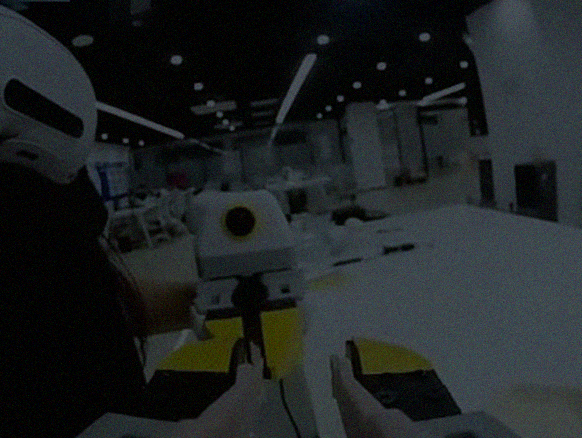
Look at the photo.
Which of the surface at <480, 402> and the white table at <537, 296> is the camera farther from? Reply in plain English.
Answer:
That would be the white table at <537, 296>.
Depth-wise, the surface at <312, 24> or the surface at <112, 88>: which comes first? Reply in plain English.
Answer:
The surface at <312, 24>.
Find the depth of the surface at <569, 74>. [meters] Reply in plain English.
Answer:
I'd say 2.02 m.
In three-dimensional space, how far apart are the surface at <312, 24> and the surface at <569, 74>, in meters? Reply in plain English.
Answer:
It's about 2.81 m.
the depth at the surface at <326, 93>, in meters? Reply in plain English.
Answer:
I'd say 5.42 m.
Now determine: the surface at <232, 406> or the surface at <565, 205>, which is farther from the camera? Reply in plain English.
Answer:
The surface at <565, 205>, by depth.
